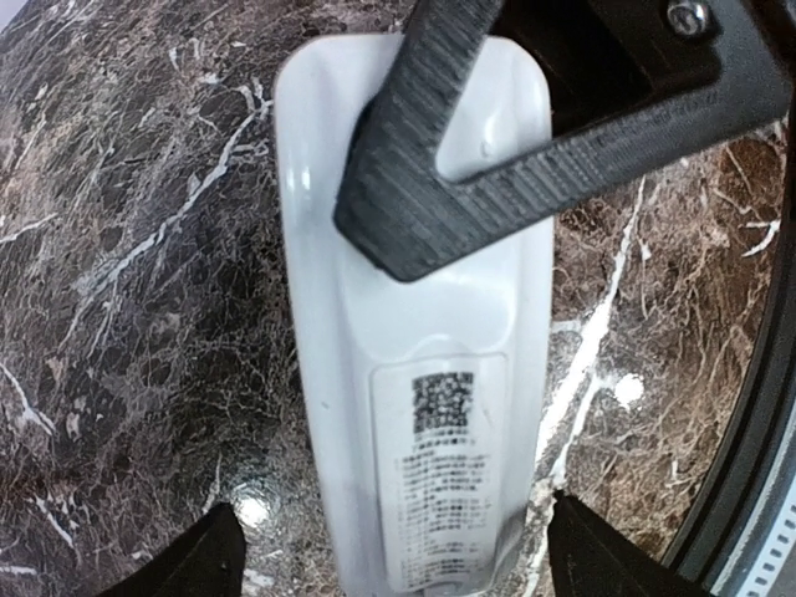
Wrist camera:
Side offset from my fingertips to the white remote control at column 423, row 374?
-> Right by 0.4 cm
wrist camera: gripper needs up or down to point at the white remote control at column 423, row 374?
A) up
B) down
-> A
